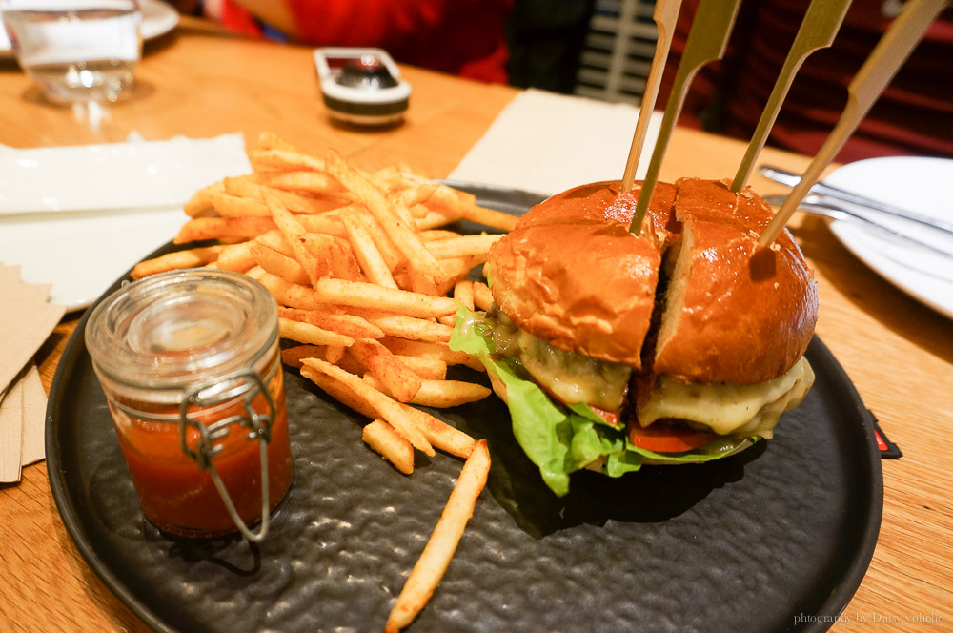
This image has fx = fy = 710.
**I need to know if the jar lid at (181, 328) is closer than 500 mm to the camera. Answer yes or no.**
Yes

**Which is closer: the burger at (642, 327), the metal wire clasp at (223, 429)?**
Closer: the metal wire clasp

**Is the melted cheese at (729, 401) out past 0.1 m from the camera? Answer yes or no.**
Yes

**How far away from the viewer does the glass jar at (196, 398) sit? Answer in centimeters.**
Maybe 18.1 cm.

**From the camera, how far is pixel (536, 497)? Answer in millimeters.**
Estimated at 235 mm.

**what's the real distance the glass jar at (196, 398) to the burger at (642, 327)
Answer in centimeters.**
roughly 12.7 cm

